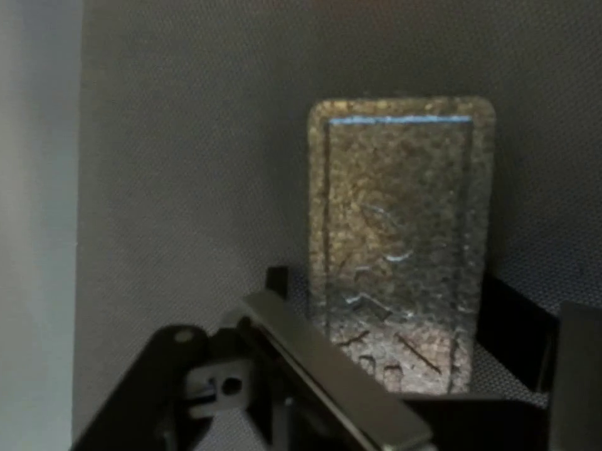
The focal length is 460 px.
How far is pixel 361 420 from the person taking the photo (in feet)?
0.25

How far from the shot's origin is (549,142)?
14.0cm

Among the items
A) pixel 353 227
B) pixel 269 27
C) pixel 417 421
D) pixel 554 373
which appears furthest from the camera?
pixel 269 27

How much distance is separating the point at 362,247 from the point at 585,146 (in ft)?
0.25

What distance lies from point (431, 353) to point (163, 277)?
0.11 m

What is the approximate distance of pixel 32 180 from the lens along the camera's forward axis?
201 millimetres

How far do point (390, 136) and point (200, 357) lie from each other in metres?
0.07

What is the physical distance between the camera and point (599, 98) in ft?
0.44

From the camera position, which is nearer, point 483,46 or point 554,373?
point 554,373

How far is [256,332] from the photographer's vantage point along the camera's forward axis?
0.12m

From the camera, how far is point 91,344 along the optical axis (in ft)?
0.65

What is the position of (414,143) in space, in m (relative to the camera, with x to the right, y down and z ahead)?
(0.029, -0.021, 0.116)

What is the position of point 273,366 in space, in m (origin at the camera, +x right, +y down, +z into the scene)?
(-0.006, 0.031, 0.100)

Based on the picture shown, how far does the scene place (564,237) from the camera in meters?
0.14

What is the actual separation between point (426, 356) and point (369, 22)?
0.10m

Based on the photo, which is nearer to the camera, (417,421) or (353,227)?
(417,421)

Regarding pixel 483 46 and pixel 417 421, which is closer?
pixel 417 421

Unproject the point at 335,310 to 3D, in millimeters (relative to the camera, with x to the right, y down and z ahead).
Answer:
(10, 25, 132)

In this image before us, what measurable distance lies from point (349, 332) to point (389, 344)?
0.038 feet

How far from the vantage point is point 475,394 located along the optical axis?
0.316ft

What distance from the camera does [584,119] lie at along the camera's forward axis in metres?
0.14

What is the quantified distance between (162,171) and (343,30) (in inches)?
3.16

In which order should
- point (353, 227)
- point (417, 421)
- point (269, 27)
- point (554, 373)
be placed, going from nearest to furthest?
point (417, 421), point (554, 373), point (353, 227), point (269, 27)
